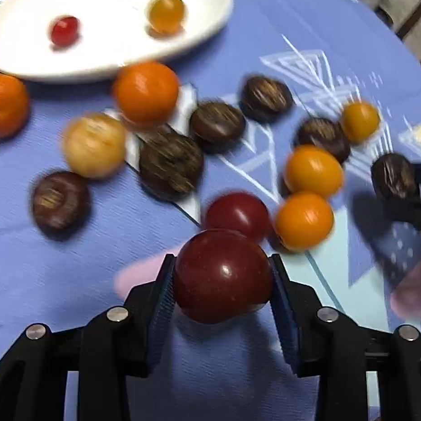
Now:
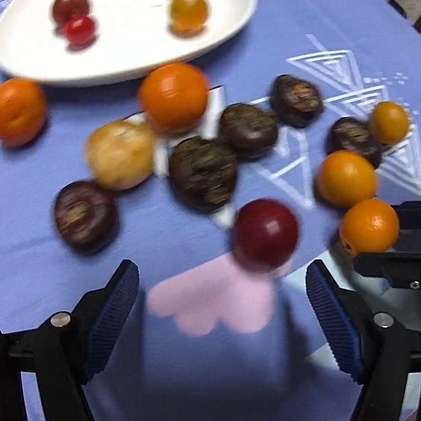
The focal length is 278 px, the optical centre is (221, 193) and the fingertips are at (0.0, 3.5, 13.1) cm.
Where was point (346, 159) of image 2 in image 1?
[312, 155]
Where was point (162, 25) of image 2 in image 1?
[141, 25]
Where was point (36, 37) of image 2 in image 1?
[23, 36]
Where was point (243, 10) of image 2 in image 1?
[219, 13]
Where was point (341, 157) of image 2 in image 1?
[308, 153]
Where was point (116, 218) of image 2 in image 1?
[87, 205]
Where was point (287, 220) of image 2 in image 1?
[254, 212]
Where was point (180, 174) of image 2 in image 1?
[149, 165]
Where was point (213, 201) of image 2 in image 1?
[177, 189]
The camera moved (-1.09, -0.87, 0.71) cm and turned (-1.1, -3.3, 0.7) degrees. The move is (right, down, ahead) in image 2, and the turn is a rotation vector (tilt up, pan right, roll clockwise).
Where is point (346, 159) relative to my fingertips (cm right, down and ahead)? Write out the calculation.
Match in image 1: (312, 155)
Lens distortion: too large to triangulate
Depth ≈ 15.4 cm
Right of the camera ≈ 7.5 cm
Down from the camera ≈ -2.1 cm
From the fingertips = (right, down, depth) - fingertips = (7.5, -2.1, 15.4) - (0.0, 3.5, 13.1) = (7.5, -5.6, 2.3) cm
Between the fingers? no
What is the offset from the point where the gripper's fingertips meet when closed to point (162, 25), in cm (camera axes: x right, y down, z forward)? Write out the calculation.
Match in image 1: (141, 25)
Lens distortion: too large to triangulate
Depth ≈ 21.4 cm
Right of the camera ≈ -5.3 cm
Down from the camera ≈ -15.3 cm
From the fingertips = (right, down, depth) - fingertips = (-5.3, -15.3, 21.4) - (0.0, 3.5, 13.1) = (-5.3, -18.8, 8.3) cm
Between the fingers? no
